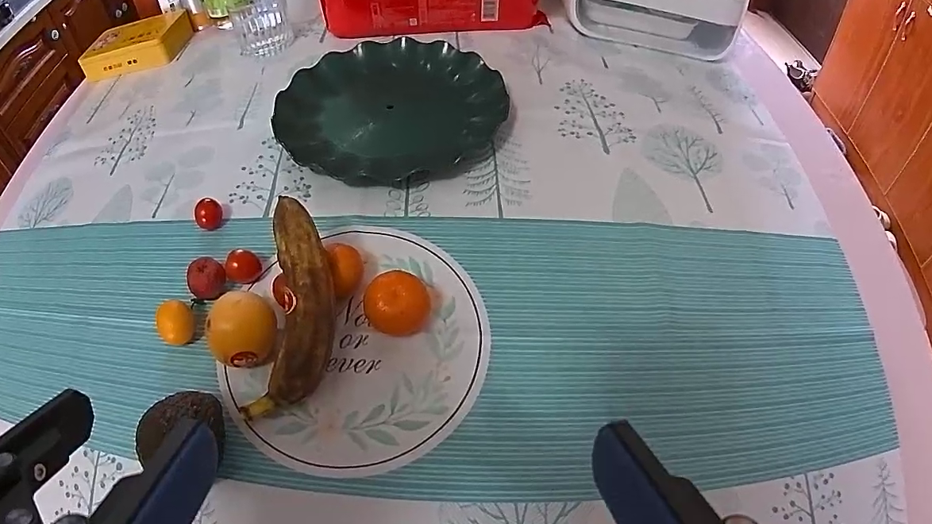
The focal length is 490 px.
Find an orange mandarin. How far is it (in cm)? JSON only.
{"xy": [395, 303], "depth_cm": 33.0}
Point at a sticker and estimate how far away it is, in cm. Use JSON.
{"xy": [243, 360], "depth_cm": 32.4}
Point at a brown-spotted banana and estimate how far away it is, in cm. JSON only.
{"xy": [303, 310], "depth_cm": 31.3}
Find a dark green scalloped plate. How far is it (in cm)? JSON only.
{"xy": [473, 122], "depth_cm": 45.5}
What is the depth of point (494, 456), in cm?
29.9
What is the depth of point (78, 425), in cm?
12.7
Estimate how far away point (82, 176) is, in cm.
49.6
